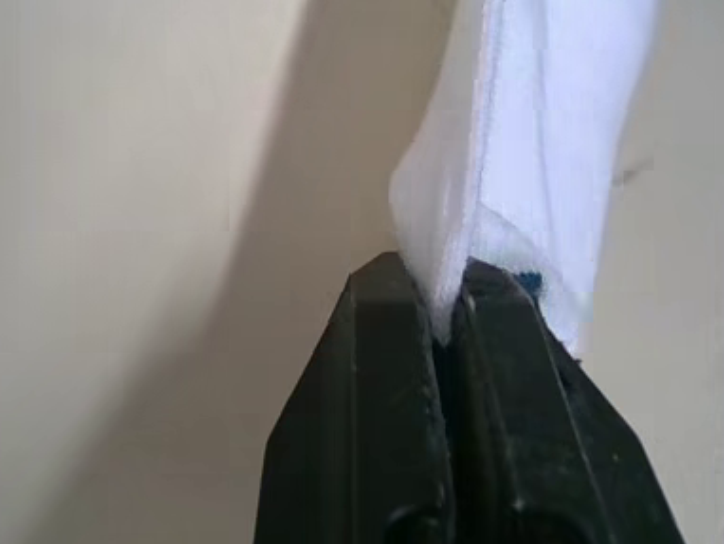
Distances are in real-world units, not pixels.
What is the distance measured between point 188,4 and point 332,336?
0.202 ft

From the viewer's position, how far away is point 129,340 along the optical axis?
0.093 m

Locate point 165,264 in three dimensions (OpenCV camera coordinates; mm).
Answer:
(-26, -1, 97)

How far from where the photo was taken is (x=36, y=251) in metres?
0.090

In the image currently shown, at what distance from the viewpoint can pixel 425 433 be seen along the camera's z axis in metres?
0.064

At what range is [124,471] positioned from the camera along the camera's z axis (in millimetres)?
89

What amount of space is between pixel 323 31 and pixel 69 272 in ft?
0.187

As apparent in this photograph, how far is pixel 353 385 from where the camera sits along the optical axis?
6.8 cm

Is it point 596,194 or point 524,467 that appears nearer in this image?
point 524,467

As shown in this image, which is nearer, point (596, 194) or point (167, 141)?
point (167, 141)

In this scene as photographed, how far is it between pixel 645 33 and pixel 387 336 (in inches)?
4.50

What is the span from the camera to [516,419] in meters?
0.065

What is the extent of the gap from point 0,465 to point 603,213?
0.101 m

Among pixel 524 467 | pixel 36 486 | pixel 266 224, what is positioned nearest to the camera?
pixel 524 467

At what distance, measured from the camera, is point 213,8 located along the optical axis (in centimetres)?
11.0

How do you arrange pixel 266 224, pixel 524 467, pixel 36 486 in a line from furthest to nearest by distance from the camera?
pixel 266 224 > pixel 36 486 > pixel 524 467

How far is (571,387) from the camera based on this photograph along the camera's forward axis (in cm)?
7.0

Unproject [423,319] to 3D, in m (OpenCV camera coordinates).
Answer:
(0.006, 0.005, 0.076)

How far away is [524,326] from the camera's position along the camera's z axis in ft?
0.242

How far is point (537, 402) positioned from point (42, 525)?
0.182 feet

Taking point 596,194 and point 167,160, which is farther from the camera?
point 596,194

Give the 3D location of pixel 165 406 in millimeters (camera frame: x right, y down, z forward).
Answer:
(-24, 16, 93)
